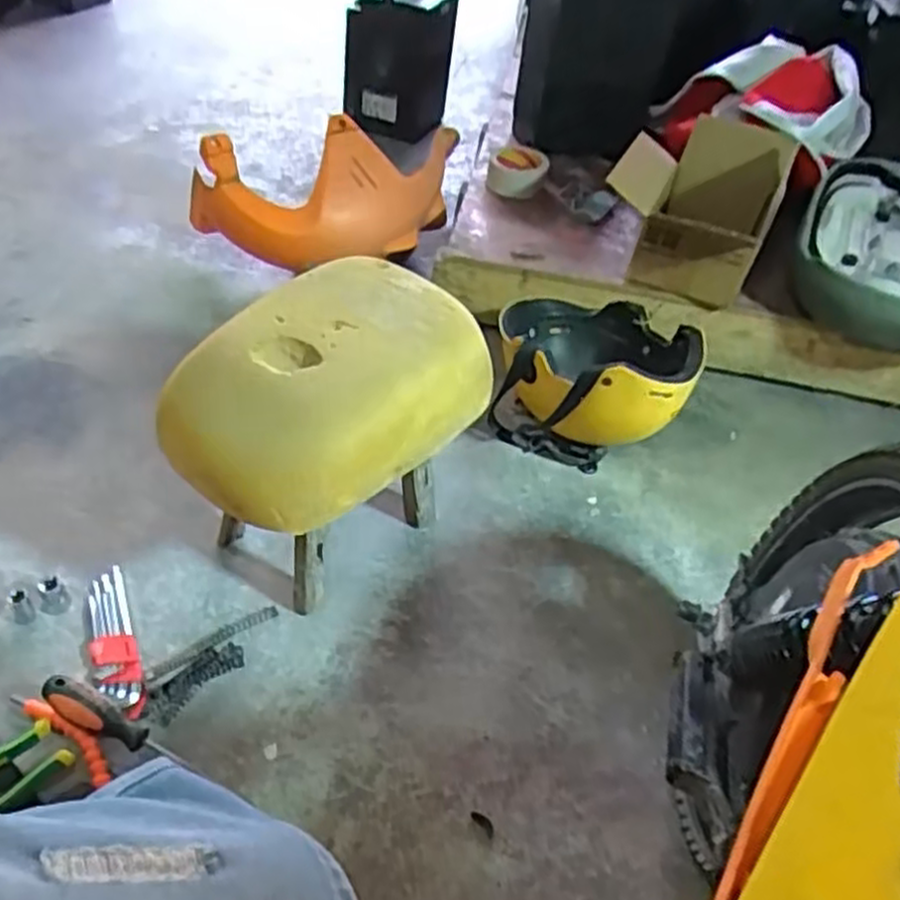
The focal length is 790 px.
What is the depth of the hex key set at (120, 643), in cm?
83.0
